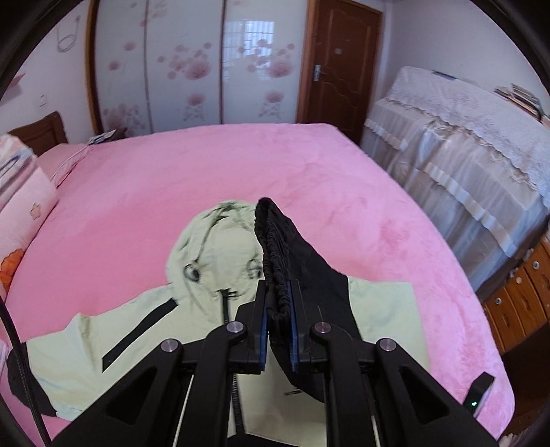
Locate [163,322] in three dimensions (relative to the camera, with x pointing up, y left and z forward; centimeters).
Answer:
(-15.3, 18.8, 29.9)

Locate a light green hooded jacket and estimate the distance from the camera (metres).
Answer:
(213, 248), 0.397 metres

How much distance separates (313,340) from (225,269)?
12.32 inches

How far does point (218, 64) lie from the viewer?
127.5 cm

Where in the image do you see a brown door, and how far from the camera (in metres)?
[340,65], 1.836 metres

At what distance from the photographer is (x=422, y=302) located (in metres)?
0.350

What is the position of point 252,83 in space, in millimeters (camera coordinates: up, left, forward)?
(1229, 185, 1443)

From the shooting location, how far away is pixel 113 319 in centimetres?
28.7

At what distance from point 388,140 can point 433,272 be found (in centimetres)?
117.6

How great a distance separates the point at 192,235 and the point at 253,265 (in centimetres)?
15.5

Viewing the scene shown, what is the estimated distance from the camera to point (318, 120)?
2340 mm

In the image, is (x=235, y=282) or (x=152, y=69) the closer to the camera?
(x=235, y=282)

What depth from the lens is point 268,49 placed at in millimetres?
1245

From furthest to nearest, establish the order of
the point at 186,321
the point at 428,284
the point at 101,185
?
1. the point at 101,185
2. the point at 428,284
3. the point at 186,321

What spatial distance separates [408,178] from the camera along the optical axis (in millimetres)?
1060

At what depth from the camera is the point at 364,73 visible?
1.912 metres

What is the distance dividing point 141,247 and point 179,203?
17.9 cm

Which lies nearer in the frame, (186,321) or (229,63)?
(186,321)

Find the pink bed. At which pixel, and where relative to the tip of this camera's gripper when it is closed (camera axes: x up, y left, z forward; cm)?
(137, 192), offset (16.8, 46.7, 47.2)

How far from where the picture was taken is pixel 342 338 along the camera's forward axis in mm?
71
